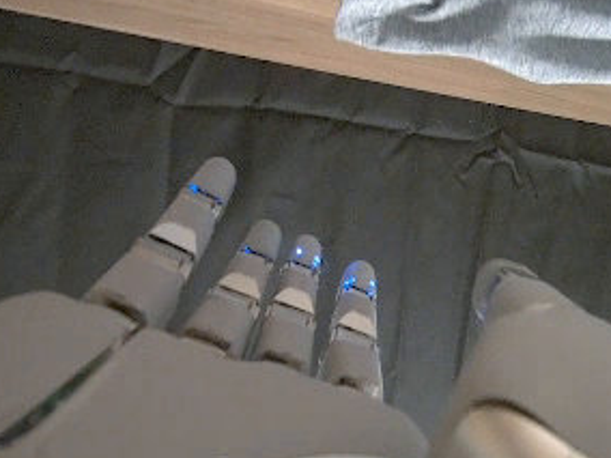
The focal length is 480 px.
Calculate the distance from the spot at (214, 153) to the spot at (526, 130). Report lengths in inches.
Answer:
Looks like 15.2 in.
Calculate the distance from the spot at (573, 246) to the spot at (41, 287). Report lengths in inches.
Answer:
Looks like 25.2 in.
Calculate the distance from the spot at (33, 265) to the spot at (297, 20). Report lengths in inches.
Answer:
Looks like 14.4 in.
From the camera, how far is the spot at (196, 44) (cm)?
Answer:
It's about 51.5 cm away.
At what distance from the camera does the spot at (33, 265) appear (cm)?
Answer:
Looks like 52.0 cm.
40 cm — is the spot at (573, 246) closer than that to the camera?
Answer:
No.
